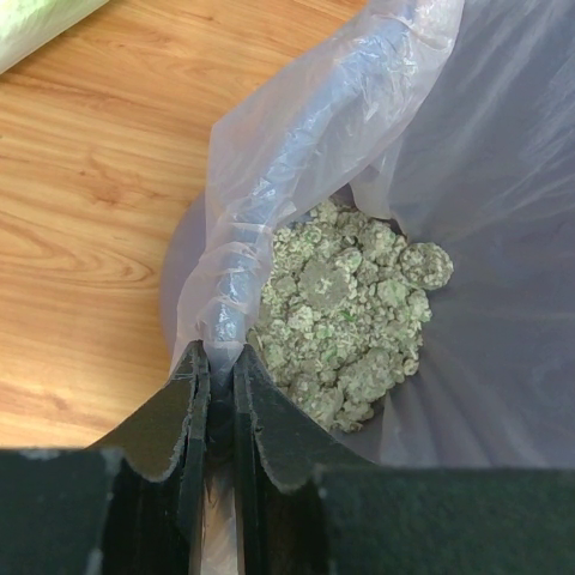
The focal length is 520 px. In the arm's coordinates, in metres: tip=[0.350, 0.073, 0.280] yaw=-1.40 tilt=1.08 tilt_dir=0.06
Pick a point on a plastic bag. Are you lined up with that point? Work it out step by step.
Plastic bag: at (512, 394)
Going straight down, the gripper lands at: (153, 374)
Offset right in the image ≈ 0.210 m
Offset up in the image ≈ -0.013 m
Image right, in the arm's axes = (cos(yaw), sin(yaw)) = (cos(-1.40), sin(-1.40)) = (0.170, -0.985)
Image up, in the arm's axes = (-sin(yaw), cos(yaw)) = (0.985, 0.170)
Move = offset right × image right + offset up × image up = 0.210 × (0.170, -0.985) + (-0.013) × (0.985, 0.170) = (0.023, -0.209) m
Goal = tip + move = (0.350, 0.073) + (0.023, -0.209) = (0.373, -0.136) m
Distance to move = √(0.023² + (-0.209)²) = 0.210 m
Lined up (within 0.02 m)? 0.210 ≥ 0.02, so no
